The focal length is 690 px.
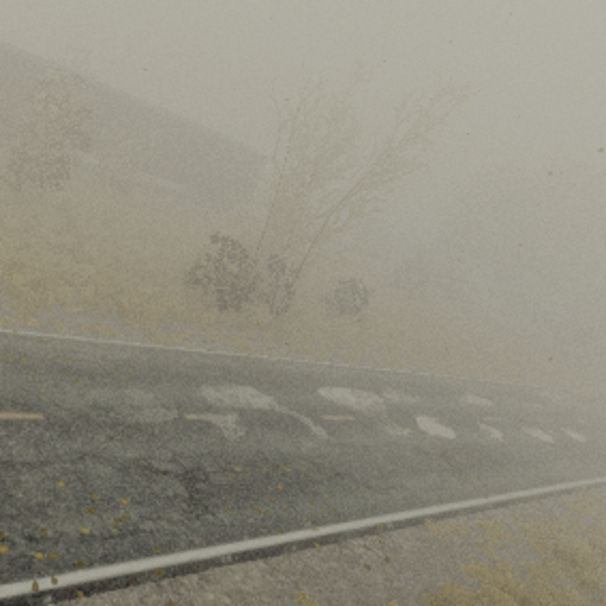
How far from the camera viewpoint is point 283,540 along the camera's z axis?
13.0 m

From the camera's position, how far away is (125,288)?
22630 mm

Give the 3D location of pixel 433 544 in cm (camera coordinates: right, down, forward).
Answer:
(278, 518, 1611)

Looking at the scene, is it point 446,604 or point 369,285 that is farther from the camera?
point 369,285

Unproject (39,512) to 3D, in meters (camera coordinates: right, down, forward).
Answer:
(-3.92, 3.06, 10.24)

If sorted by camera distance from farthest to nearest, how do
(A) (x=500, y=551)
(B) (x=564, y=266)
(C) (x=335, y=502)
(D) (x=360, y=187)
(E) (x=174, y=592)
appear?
(B) (x=564, y=266) → (D) (x=360, y=187) → (A) (x=500, y=551) → (C) (x=335, y=502) → (E) (x=174, y=592)

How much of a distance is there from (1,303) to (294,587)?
10145 mm

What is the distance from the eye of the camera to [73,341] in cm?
1650

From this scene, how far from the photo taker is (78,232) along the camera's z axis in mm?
27173

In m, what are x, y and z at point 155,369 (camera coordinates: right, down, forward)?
(-3.72, 1.59, 17.11)

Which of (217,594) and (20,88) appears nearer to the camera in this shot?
(217,594)

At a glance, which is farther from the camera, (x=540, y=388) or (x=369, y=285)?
(x=369, y=285)

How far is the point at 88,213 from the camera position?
29713mm

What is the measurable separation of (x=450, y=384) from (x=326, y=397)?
1100 cm

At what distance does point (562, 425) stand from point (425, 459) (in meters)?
15.0

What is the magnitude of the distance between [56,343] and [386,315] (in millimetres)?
24767

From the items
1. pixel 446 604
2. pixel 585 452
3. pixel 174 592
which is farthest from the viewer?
pixel 585 452

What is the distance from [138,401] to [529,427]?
19487mm

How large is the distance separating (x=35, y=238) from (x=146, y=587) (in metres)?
15.6

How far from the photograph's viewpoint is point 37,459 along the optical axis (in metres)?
11.3
